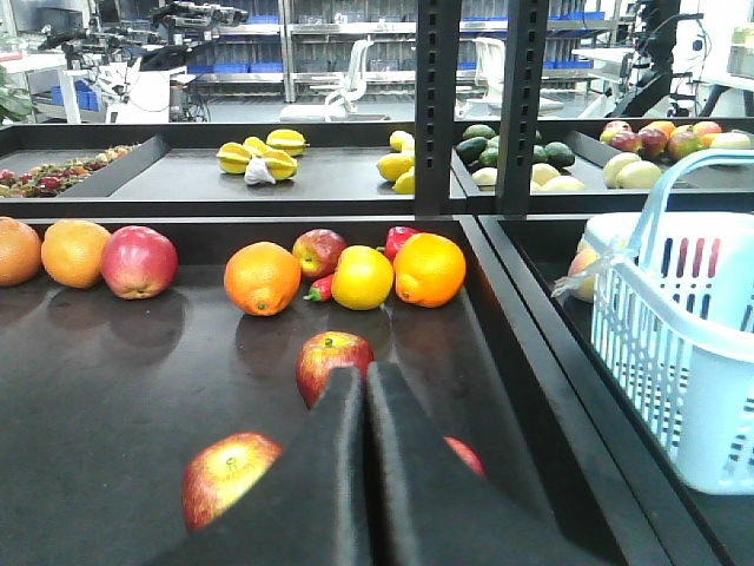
- the dark apple at pixel (x=333, y=348) fingertip range (cm): 40.0
- the basket at pixel (x=640, y=315) ahead of fingertips along the tool axis (cm): 33.9
- the basket at pixel (x=640, y=315) left/right of gripper: right
